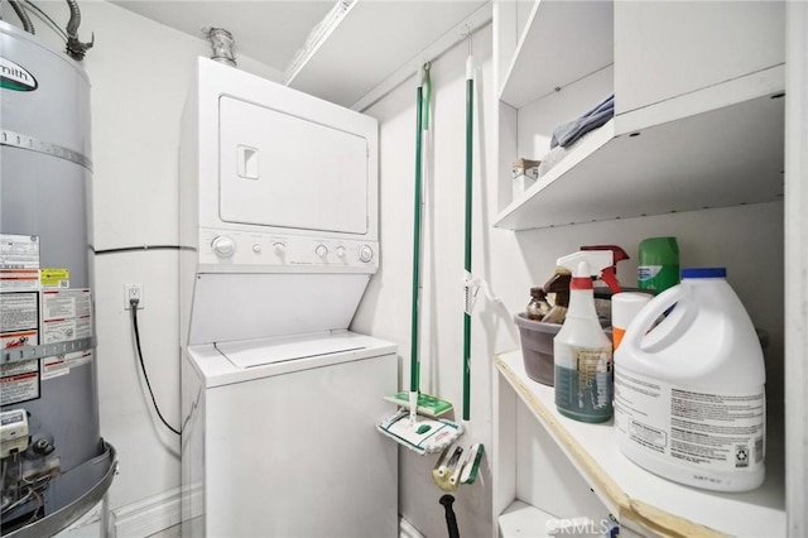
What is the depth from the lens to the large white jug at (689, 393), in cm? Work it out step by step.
Edge pixels: (694, 267), (694, 488)
True size across the view ≈ 28.4 cm
Size in the image = 488 - 267 = 221 px
Focal length ≈ 320 px
Depth = focal length × true size / size in the image = 320 × 28.4 / 221 = 41.1 cm
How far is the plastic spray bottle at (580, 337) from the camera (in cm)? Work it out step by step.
Edge pixels: (583, 253), (583, 422)
True size across the view ≈ 32.8 cm
Size in the image = 422 - 253 = 169 px
Depth = focal length × true size / size in the image = 320 × 32.8 / 169 = 62.1 cm
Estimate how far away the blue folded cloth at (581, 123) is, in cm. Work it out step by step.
Edge pixels: (550, 145), (614, 105)
True size across the view ≈ 15.4 cm
Size in the image = √((614 - 550)² + (145 - 105)²) = 75 px
Depth = focal length × true size / size in the image = 320 × 15.4 / 75 = 65.7 cm
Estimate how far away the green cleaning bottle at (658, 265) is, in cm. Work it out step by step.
Edge pixels: (657, 237), (657, 294)
True size across the view ≈ 13.0 cm
Size in the image = 294 - 237 = 57 px
Depth = focal length × true size / size in the image = 320 × 13.0 / 57 = 73.0 cm
